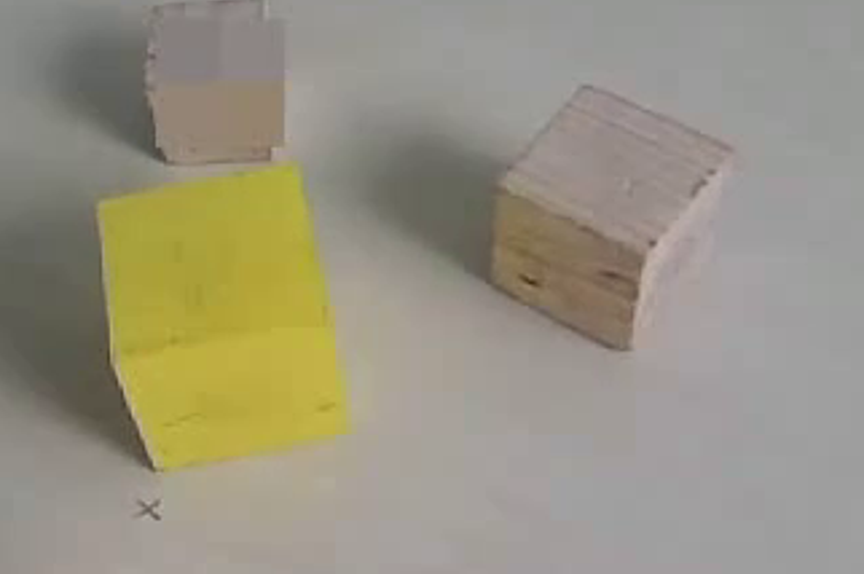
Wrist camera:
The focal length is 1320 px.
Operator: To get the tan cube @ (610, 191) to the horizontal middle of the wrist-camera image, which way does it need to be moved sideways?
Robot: left
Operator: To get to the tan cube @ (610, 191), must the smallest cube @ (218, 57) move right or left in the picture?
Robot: right
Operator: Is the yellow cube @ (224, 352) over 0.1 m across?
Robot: no
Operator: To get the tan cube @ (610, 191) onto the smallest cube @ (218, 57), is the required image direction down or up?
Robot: up
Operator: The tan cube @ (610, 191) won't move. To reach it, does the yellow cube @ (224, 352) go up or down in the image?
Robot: up
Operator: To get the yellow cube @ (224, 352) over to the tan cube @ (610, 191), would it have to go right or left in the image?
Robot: right
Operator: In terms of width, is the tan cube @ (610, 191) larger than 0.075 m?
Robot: no
